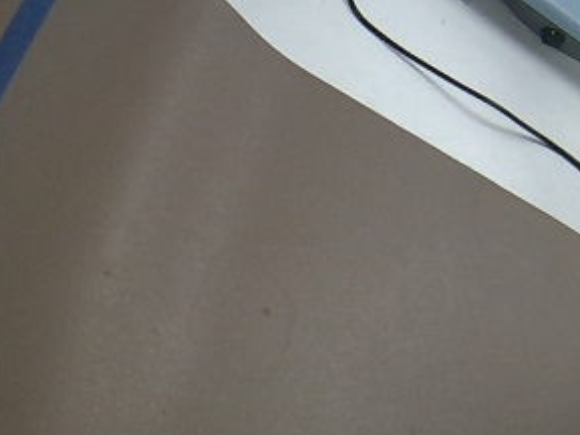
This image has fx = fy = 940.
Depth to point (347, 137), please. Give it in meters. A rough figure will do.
~0.40 meters

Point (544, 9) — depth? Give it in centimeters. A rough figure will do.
~66 centimeters

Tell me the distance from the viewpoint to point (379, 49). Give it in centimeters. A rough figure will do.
~60 centimeters

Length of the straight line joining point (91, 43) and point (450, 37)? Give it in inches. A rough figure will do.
~13 inches

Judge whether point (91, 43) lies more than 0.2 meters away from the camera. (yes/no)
Yes

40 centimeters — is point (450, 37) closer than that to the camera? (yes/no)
No

